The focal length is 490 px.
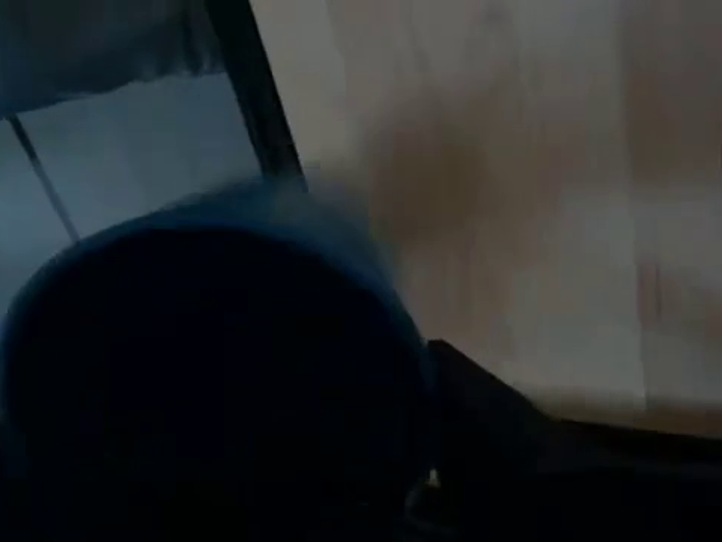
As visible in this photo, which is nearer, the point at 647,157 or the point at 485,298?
the point at 647,157

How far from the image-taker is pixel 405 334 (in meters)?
0.091

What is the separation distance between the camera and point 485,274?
7.19 inches

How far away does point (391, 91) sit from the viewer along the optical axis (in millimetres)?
172

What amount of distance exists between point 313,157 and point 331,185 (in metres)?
0.014

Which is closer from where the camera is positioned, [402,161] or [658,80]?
[658,80]

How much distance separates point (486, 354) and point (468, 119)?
0.303 feet

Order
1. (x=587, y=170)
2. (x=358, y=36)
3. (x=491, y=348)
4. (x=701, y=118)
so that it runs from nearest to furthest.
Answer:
(x=701, y=118) < (x=587, y=170) < (x=358, y=36) < (x=491, y=348)

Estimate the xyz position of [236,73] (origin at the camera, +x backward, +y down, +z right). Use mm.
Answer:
(-206, -83, -52)

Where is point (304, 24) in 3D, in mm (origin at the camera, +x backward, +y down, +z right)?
(-180, -90, -21)

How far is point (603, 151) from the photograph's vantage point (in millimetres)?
143

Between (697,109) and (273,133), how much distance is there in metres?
0.152

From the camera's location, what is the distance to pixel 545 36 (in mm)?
139

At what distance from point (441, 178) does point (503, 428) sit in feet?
0.407

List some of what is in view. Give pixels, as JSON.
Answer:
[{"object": "blue cup", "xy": [205, 362]}]

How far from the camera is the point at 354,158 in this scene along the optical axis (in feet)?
0.632

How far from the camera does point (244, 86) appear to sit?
20.7 cm

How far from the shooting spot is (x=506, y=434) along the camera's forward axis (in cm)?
6.3
